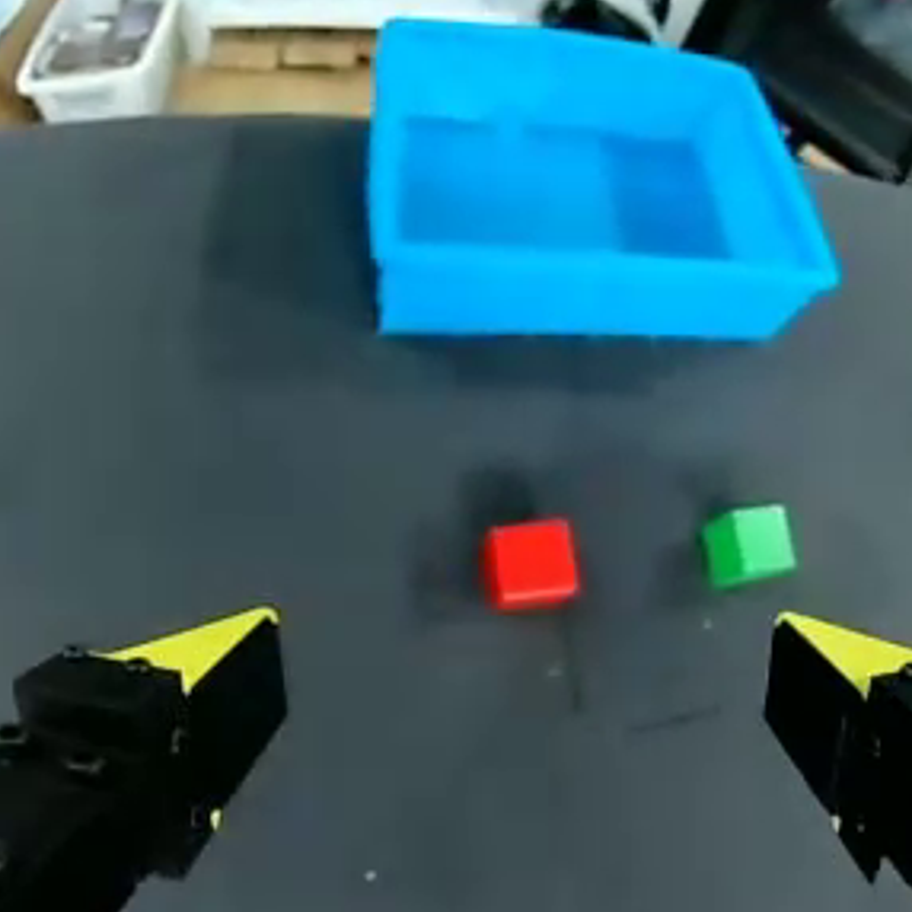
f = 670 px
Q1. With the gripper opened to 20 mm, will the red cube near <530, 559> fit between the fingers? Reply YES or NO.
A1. NO.

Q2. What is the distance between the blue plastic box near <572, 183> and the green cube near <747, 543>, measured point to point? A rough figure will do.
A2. Roughly 231 mm.

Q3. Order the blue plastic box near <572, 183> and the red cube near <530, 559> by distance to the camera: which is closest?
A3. The red cube.

